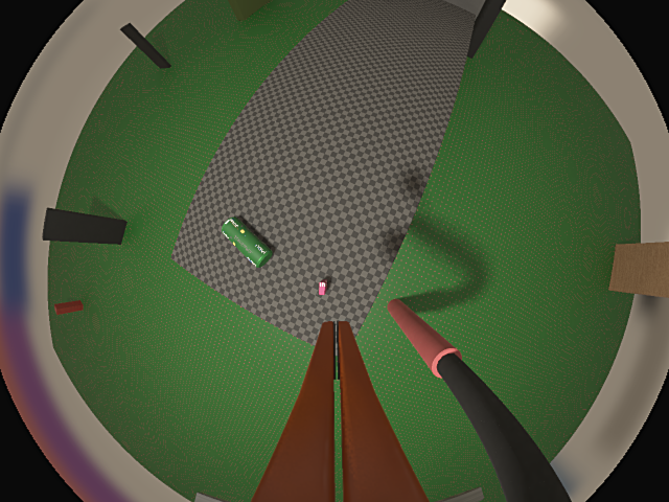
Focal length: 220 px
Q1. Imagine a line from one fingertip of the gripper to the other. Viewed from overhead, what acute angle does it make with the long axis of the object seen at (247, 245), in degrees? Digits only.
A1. 42

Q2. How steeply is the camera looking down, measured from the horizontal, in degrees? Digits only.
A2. 87

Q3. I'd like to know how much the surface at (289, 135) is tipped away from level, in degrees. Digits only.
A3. 0

